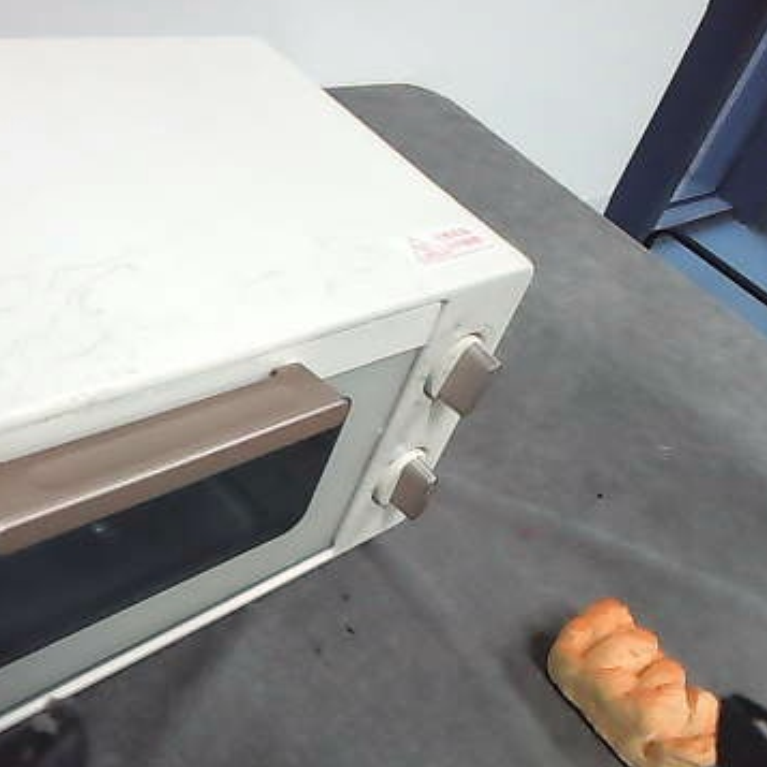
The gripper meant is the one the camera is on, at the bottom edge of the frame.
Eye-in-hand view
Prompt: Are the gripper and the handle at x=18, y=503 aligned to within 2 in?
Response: no

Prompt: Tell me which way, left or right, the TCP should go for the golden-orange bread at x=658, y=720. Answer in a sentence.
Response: For alignment with the golden-orange bread at x=658, y=720, the direction of travel is right.

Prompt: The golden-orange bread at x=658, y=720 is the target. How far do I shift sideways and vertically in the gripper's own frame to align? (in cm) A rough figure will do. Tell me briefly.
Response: It's 13 cm to the right and 21 cm down.

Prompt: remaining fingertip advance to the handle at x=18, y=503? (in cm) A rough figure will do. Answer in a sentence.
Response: Depth-wise, along the approach, the handle at x=18, y=503 lies in front of the fingers by 14 cm.

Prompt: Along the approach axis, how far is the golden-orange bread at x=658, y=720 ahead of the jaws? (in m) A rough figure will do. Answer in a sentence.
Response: The approach depth from the fingertips to the golden-orange bread at x=658, y=720 is about 0.32 m.

